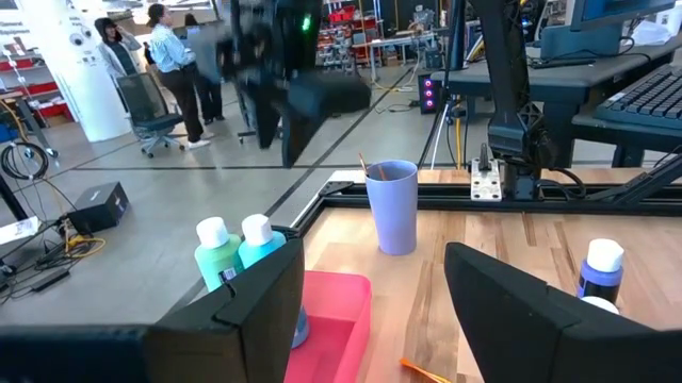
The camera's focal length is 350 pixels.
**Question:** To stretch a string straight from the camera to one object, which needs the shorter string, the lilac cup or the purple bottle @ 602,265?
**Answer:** The purple bottle

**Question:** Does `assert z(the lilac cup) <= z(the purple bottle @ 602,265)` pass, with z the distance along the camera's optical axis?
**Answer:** No

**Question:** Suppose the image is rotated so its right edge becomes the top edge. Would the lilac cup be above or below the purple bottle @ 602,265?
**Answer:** Below

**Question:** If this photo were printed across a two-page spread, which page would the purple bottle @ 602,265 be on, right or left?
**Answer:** Right

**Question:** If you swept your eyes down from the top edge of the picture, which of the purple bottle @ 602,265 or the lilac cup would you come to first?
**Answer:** The lilac cup

